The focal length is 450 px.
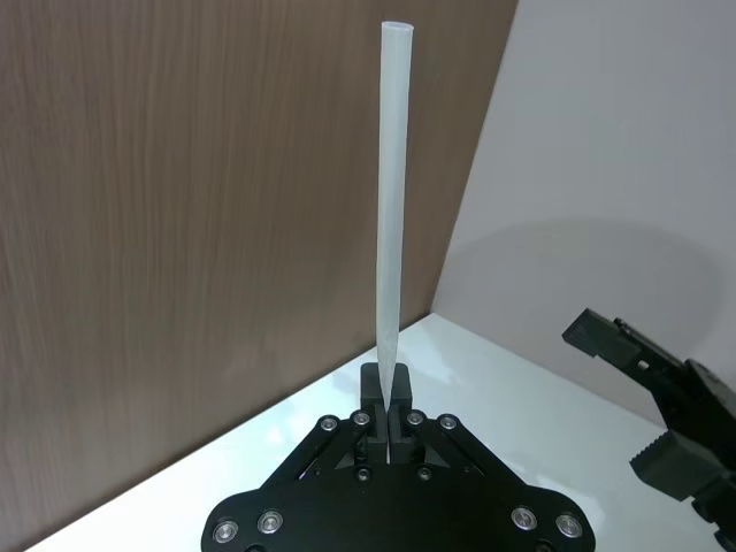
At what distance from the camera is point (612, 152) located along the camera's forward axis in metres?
0.53

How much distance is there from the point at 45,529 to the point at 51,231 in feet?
0.74

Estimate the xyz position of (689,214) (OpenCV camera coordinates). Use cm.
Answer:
(36.5, -7.2, 50.7)

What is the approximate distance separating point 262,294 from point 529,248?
0.39m

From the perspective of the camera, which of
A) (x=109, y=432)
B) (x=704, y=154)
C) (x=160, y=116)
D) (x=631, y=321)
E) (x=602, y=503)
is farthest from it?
(x=631, y=321)

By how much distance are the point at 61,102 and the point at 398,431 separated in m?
0.23

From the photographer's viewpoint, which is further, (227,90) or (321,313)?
(321,313)

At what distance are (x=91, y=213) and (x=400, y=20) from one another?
11.86 inches

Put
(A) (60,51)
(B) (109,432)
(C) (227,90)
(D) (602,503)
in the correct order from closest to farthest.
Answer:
(A) (60,51) → (C) (227,90) → (B) (109,432) → (D) (602,503)

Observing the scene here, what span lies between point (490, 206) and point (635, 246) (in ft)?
0.62

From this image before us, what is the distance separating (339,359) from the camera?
1.880ft

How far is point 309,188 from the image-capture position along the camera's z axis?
397 mm

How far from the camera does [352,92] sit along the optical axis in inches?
15.29

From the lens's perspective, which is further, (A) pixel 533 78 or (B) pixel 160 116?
(A) pixel 533 78

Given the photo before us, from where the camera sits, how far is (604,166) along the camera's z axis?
0.54 meters

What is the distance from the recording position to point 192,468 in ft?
1.29

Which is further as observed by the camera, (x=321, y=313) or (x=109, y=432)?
(x=321, y=313)

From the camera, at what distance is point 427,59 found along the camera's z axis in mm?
451

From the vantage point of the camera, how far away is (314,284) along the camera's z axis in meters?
0.46

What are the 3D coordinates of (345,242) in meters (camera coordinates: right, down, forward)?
(-0.022, -0.038, 0.474)

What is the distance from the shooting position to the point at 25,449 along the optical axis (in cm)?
28.3

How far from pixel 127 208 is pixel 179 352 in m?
0.13

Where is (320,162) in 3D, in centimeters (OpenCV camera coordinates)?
(-4.1, -10.0, 39.3)
